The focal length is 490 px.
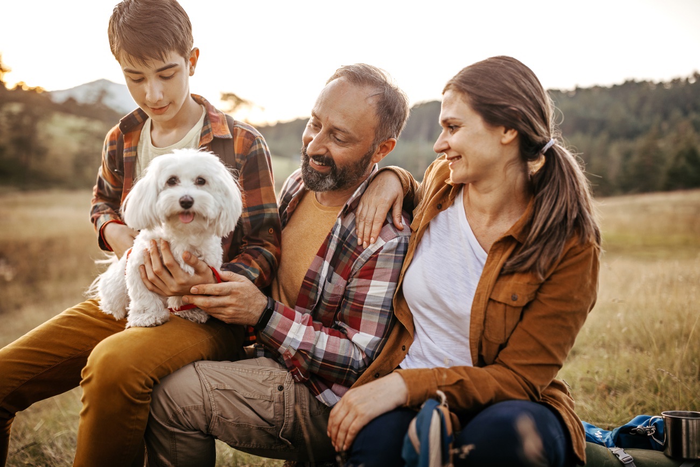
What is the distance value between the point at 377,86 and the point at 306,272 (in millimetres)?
1142

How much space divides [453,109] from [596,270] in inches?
38.1

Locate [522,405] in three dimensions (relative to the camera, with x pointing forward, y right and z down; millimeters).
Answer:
(1953, 685, 686)

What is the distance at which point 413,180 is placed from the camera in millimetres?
2992

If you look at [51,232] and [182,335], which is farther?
[51,232]

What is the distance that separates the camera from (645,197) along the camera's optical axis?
1770 cm

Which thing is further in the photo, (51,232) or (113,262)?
(51,232)

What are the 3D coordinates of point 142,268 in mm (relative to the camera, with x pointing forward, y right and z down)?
(2420, -1025, 173)

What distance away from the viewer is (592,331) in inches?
207

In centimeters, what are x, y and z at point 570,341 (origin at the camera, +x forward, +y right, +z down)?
(209, 94, 46)

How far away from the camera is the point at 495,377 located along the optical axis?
2.08 metres

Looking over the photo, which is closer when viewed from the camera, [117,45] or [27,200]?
[117,45]

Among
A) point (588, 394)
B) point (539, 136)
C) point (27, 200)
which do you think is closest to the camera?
point (539, 136)

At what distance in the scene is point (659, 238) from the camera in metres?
13.0

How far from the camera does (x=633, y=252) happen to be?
1207cm

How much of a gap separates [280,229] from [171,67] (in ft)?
3.56

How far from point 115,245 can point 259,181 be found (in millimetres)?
897

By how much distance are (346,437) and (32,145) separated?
18.6 meters

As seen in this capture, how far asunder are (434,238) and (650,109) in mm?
19768

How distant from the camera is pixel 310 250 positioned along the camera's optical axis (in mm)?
2850

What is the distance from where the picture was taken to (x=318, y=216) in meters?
2.95

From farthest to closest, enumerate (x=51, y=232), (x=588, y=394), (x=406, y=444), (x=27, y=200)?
(x=27, y=200) → (x=51, y=232) → (x=588, y=394) → (x=406, y=444)

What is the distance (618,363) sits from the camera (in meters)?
4.16
